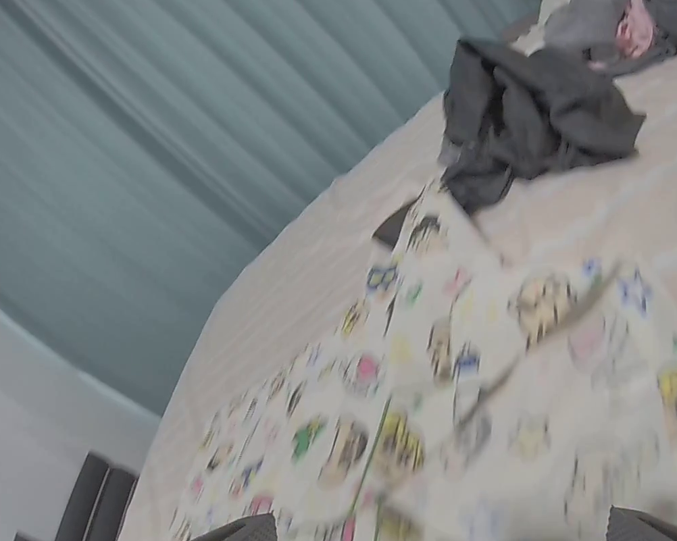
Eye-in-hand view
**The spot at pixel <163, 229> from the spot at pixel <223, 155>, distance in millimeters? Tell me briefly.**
approx 479 mm

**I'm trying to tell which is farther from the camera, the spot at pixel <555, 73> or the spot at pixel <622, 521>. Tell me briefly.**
the spot at pixel <555, 73>

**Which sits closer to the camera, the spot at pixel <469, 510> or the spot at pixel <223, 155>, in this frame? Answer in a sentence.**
The spot at pixel <469, 510> is the nearer one.

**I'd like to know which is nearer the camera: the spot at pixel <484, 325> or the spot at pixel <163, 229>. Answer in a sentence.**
The spot at pixel <484, 325> is the nearer one.

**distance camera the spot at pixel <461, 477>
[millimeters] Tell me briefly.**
Approximately 160 mm.

